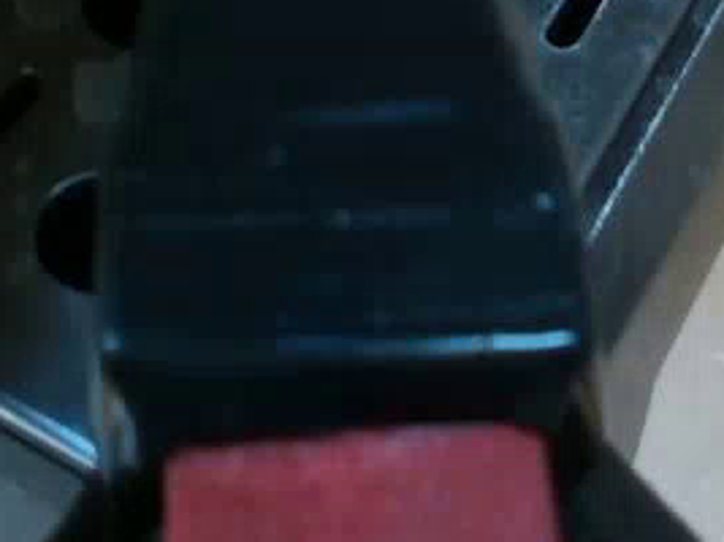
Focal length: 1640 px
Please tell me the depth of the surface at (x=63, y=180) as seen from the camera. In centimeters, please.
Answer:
Roughly 23.1 cm from the viewpoint.
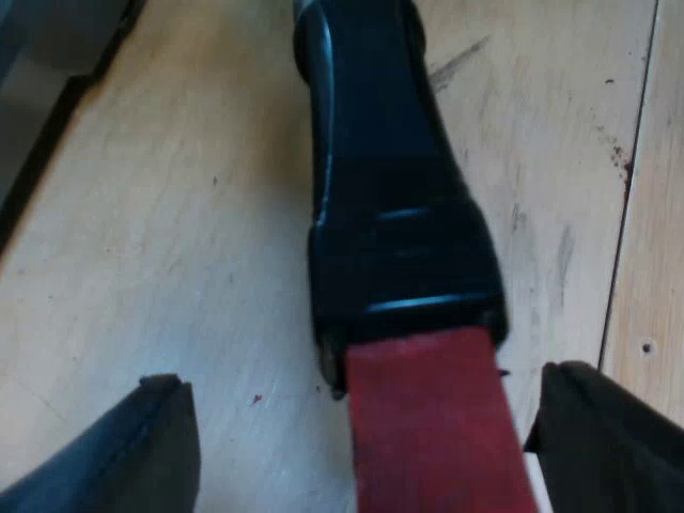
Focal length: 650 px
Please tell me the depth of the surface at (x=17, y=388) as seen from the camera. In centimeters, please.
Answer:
Roughly 25.3 cm from the viewpoint.
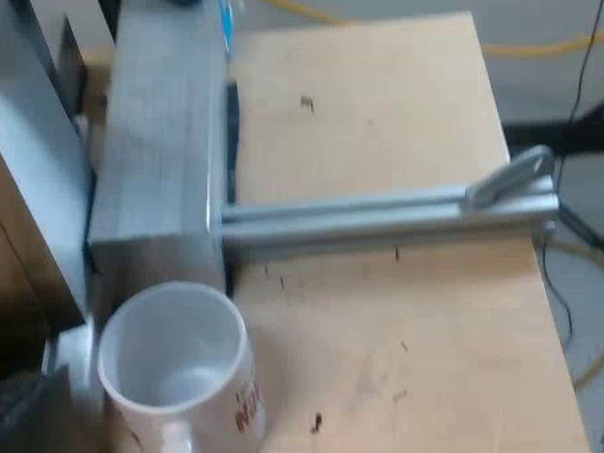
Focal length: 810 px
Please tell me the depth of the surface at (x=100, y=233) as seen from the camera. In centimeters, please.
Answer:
Roughly 51.8 cm from the viewpoint.
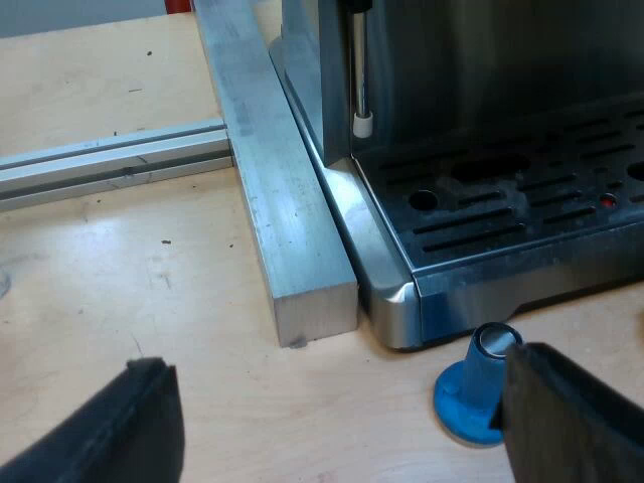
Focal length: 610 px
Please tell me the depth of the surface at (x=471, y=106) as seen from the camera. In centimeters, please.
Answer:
Roughly 42.7 cm from the viewpoint.
